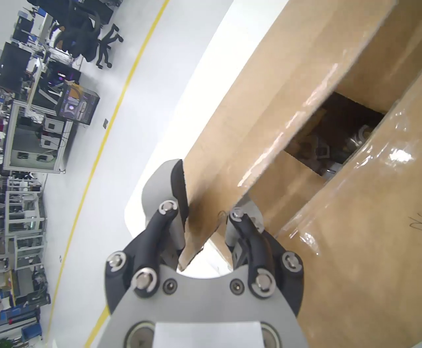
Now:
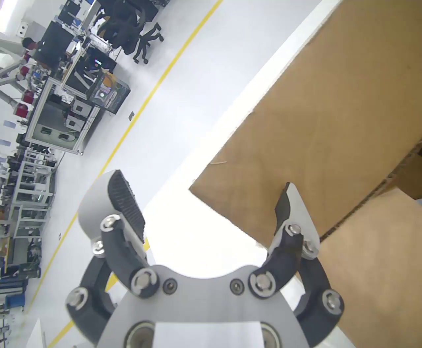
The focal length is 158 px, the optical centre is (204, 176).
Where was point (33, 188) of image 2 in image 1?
[23, 217]
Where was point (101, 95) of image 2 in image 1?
[71, 108]
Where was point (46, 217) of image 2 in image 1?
[43, 242]
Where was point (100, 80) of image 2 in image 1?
[66, 93]
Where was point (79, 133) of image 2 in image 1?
[56, 151]
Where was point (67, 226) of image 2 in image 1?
[65, 247]
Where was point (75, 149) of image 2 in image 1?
[56, 169]
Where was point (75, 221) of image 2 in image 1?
[71, 240]
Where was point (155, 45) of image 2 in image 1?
[116, 47]
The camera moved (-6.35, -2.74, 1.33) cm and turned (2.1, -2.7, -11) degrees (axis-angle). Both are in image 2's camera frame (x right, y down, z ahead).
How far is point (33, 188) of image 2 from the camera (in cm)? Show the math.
Match in image 1: (23, 217)
Lens distortion: too large to triangulate
Estimated depth: about 288.0 cm
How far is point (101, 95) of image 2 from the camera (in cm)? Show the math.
Match in image 1: (71, 108)
Lens distortion: too large to triangulate
Estimated depth: about 194.6 cm
